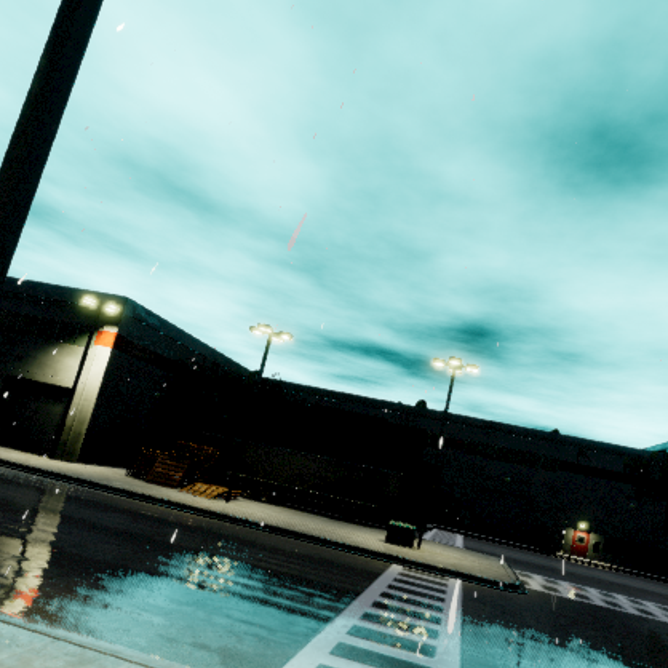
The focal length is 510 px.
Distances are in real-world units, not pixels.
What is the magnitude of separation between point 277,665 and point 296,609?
11.2ft

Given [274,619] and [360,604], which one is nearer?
[274,619]

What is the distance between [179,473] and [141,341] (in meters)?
11.6

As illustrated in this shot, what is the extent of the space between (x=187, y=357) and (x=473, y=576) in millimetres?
30197

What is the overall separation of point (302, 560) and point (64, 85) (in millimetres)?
15890

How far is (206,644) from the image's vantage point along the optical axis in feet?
26.7

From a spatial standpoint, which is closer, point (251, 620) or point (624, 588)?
point (251, 620)

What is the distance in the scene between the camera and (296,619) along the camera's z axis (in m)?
10.3

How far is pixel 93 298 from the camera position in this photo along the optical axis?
32.5m

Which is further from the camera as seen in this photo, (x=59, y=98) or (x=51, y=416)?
(x=51, y=416)

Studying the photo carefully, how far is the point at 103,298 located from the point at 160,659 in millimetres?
32196

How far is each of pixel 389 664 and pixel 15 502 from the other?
14.3 m

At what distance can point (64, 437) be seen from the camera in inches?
1318

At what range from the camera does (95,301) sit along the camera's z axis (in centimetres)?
3297

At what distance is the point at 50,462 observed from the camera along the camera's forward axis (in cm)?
2985

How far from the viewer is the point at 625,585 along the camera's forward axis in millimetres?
29413

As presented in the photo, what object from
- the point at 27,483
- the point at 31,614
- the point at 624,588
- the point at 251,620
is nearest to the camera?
the point at 31,614

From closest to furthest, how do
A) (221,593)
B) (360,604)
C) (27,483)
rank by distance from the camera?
(221,593) < (360,604) < (27,483)

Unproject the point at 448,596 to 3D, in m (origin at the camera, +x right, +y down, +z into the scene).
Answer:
(3.77, 8.69, 15.52)

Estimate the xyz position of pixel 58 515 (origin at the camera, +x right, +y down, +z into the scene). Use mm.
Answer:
(-8637, 5876, 16641)

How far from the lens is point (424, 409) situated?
49.9m

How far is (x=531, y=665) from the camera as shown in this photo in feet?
32.7

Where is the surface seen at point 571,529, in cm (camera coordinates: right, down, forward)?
(2197, 1814, 4313)
